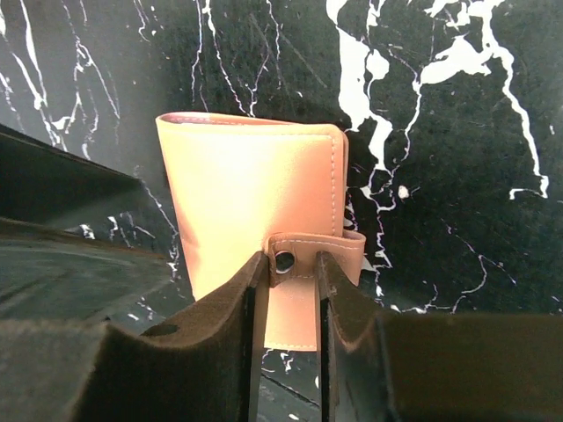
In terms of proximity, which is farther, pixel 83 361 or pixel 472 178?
pixel 472 178

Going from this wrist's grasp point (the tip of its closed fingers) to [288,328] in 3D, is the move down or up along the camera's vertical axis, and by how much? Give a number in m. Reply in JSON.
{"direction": "down", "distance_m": 0.034}

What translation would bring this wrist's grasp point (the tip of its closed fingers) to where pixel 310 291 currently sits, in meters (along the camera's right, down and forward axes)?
(0.008, 0.015, 0.012)

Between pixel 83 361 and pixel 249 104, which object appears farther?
pixel 249 104

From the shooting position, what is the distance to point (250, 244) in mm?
158

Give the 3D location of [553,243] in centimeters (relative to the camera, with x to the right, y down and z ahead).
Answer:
(8.4, 1.0, 11.0)

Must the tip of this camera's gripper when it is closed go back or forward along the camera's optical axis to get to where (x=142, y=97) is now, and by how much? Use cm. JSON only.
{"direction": "forward", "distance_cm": 3.8}

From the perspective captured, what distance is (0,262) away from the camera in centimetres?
11.7

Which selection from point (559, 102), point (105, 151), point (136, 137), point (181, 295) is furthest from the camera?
point (181, 295)

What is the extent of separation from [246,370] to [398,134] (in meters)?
0.086

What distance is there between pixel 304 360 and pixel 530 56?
173mm

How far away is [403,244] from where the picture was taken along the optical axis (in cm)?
14.1

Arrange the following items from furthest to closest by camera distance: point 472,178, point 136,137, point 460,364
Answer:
point 136,137, point 472,178, point 460,364

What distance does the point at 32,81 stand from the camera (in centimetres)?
23.6

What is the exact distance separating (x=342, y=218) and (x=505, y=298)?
64mm

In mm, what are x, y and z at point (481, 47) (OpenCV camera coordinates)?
(55, -45, 100)

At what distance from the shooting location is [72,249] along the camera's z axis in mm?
127

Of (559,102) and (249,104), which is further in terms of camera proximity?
(249,104)

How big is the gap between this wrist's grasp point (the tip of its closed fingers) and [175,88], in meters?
0.092

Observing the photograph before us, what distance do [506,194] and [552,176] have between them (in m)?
0.013

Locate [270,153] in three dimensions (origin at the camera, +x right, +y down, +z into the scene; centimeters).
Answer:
(-0.4, -2.0, 13.6)

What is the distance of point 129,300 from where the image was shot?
14.7cm

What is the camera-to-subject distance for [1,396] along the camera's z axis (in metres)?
0.031

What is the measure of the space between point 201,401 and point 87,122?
20.4 centimetres

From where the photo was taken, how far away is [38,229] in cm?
12.7

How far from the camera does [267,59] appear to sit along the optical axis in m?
0.140
